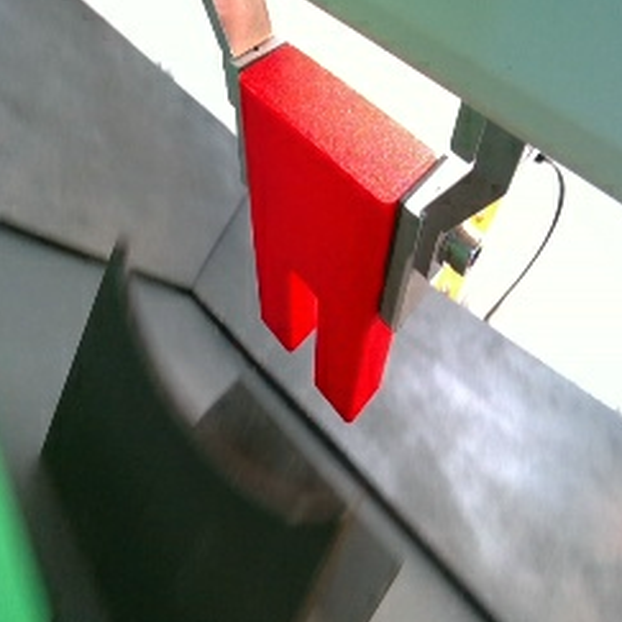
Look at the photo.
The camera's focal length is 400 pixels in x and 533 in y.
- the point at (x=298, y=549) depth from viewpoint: 10 centimeters.
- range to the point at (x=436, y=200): 10 centimeters.
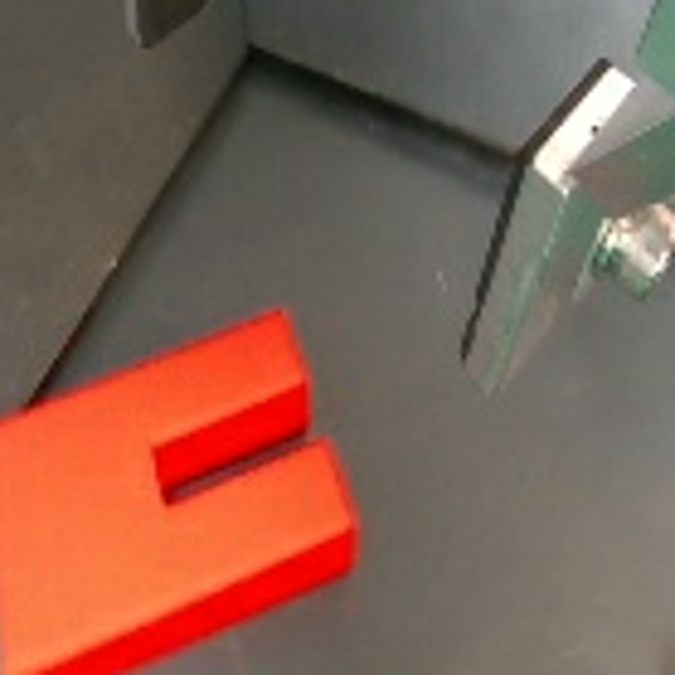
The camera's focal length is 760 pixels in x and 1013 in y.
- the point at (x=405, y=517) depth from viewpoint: 24 centimeters.
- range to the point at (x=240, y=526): 22 centimeters.
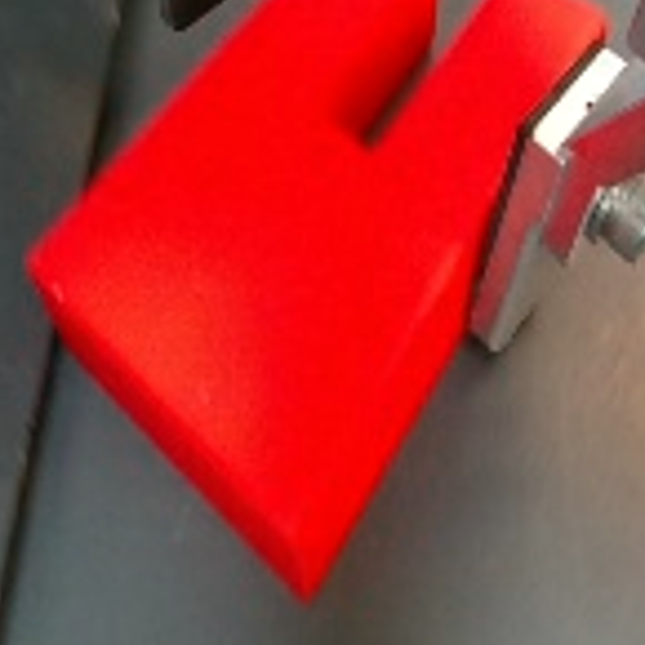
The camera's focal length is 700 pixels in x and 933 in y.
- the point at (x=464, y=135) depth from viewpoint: 14 centimeters.
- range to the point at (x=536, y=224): 12 centimeters.
